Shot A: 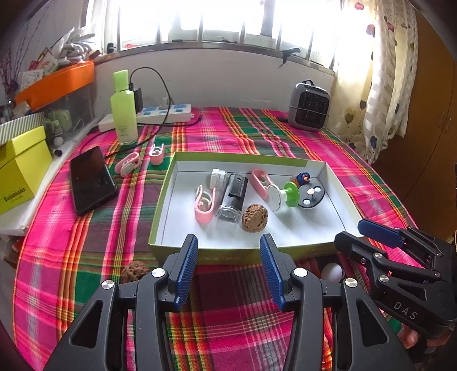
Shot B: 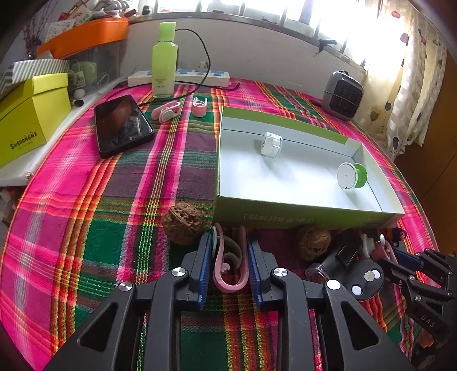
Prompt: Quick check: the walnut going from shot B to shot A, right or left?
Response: right

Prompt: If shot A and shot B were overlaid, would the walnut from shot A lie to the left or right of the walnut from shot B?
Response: right

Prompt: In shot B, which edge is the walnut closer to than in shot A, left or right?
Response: left

